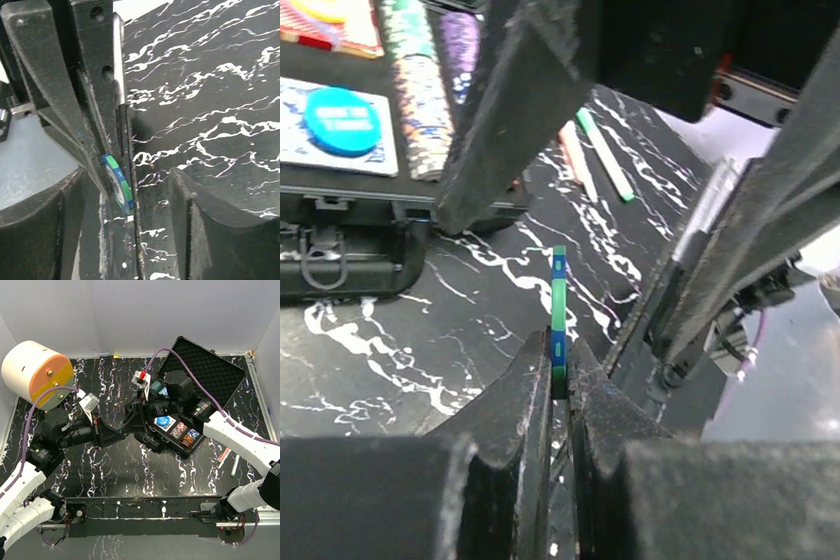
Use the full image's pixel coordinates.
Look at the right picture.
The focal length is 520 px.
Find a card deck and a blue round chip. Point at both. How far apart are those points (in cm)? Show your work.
Card deck: at (285, 111), depth ≈ 33.6 cm
Blue round chip: at (337, 120), depth ≈ 33.8 cm
Gap in the image plane ≈ 3.4 cm
Depth gap = 33.8 − 33.6 = 0.2 cm
Straight-line distance = √(gap in the image plane² + depth gap²) = √(3.4² + 0.2²) = 3.4 cm
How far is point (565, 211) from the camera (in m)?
0.538
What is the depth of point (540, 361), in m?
0.115
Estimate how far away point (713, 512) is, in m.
0.031
